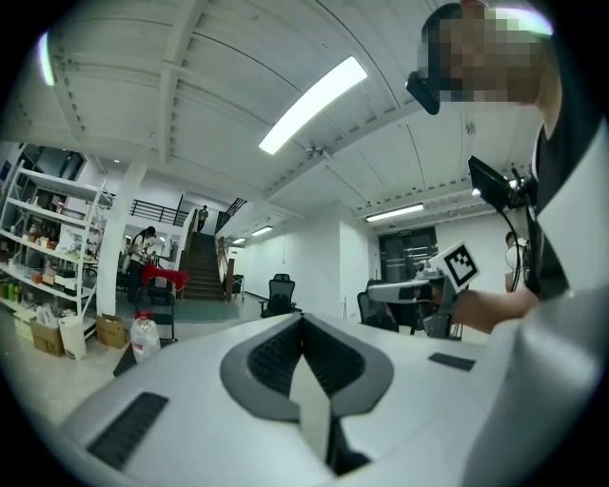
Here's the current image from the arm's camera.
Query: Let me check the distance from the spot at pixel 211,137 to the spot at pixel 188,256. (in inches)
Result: About 193.4 in
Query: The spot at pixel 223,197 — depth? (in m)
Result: About 7.492 m
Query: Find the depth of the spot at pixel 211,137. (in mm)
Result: About 1527 mm
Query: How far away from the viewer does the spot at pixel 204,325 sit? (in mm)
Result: About 1891 mm
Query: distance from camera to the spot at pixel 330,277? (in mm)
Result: About 2890 mm
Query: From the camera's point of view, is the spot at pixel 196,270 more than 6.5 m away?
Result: No
